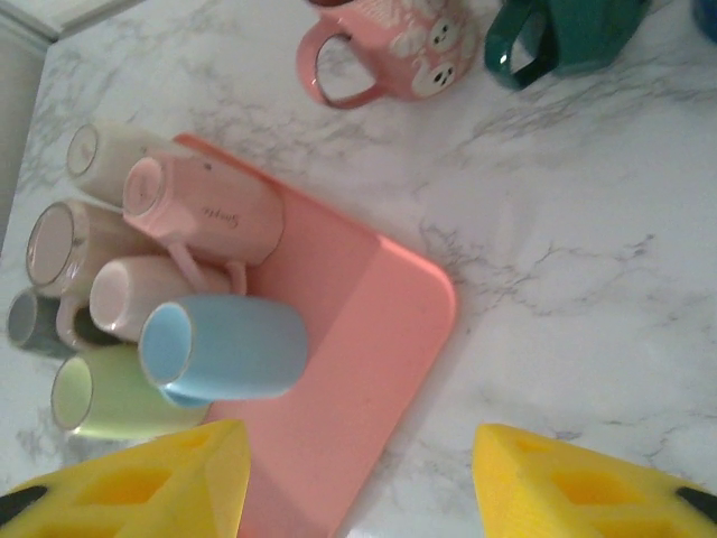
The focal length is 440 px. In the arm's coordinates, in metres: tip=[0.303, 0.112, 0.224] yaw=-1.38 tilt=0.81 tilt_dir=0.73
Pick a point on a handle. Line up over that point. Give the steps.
Handle: at (325, 28)
Spot straight below the gripper: (526, 403)
Error right in the image ≈ -0.078 m
Error up in the image ≈ 0.220 m
Image right, in the arm's axes = (cos(yaw), sin(yaw)) = (cos(-1.38), sin(-1.38)) = (0.190, -0.982)
Image up, in the arm's axes = (-sin(yaw), cos(yaw)) = (0.982, 0.190)
Move = error right × image right + error up × image up = -0.078 × (0.190, -0.982) + 0.220 × (0.982, 0.190) = (0.201, 0.118) m
New position = tip + move = (0.303, 0.112) + (0.201, 0.118) = (0.504, 0.230) m
Distance to move = √(0.201² + 0.118²) = 0.233 m
Lined up before moving (within 0.02 m)? 0.233 ≥ 0.02, so no
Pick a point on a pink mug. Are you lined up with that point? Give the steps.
Pink mug: at (210, 212)
Spot straight below the gripper: (526, 403)
Error right in the image ≈ -0.201 m
Error up in the image ≈ 0.137 m
Image right, in the arm's axes = (cos(yaw), sin(yaw)) = (cos(-1.38), sin(-1.38)) = (0.190, -0.982)
Image up, in the arm's axes = (-sin(yaw), cos(yaw)) = (0.982, 0.190)
Move = error right × image right + error up × image up = -0.201 × (0.190, -0.982) + 0.137 × (0.982, 0.190) = (0.096, 0.223) m
New position = tip + move = (0.303, 0.112) + (0.096, 0.223) = (0.399, 0.335) m
Distance to move = √(0.096² + 0.223²) = 0.243 m
Lined up (within 0.02 m)? 0.243 ≥ 0.02, so no
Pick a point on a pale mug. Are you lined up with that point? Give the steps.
Pale mug: at (130, 286)
Spot straight below the gripper: (526, 403)
Error right in the image ≈ -0.253 m
Error up in the image ≈ 0.081 m
Image right, in the arm's axes = (cos(yaw), sin(yaw)) = (cos(-1.38), sin(-1.38)) = (0.190, -0.982)
Image up, in the arm's axes = (-sin(yaw), cos(yaw)) = (0.982, 0.190)
Move = error right × image right + error up × image up = -0.253 × (0.190, -0.982) + 0.081 × (0.982, 0.190) = (0.031, 0.264) m
New position = tip + move = (0.303, 0.112) + (0.031, 0.264) = (0.334, 0.376) m
Distance to move = √(0.031² + 0.264²) = 0.266 m
Lined up (within 0.02 m)? 0.266 ≥ 0.02, so no
